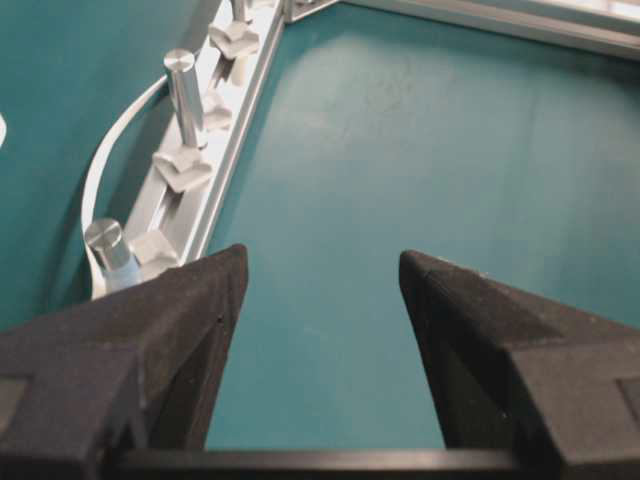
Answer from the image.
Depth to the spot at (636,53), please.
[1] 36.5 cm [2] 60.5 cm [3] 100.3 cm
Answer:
[1]
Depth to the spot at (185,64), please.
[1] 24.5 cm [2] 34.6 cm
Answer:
[1]
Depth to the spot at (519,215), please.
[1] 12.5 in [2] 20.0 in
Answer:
[1]
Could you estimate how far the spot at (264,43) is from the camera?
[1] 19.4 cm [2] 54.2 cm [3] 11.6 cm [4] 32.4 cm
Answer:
[4]
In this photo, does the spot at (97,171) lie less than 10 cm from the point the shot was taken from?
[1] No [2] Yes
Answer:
[1]
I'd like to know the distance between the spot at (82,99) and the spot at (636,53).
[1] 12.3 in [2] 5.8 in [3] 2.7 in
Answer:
[1]
